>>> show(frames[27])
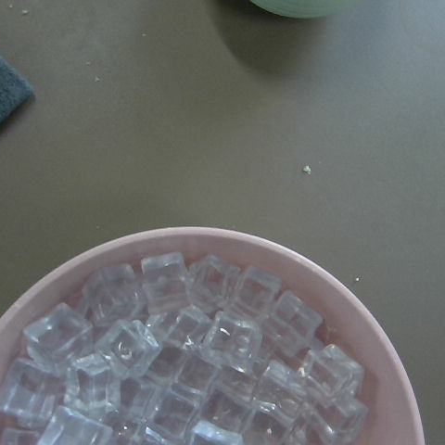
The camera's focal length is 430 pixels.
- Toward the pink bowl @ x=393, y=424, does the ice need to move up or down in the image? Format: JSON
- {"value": "down"}
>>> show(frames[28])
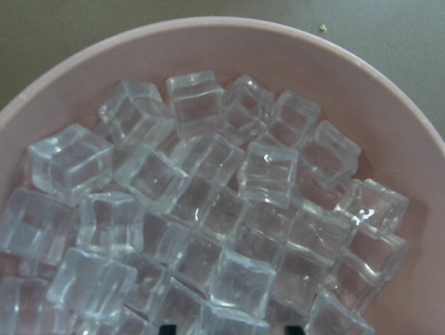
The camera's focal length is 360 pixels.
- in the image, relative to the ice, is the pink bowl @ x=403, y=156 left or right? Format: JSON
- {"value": "right"}
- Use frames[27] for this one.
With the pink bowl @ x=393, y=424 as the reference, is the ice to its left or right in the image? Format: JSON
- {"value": "left"}
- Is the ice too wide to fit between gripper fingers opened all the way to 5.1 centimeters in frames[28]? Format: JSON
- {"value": false}
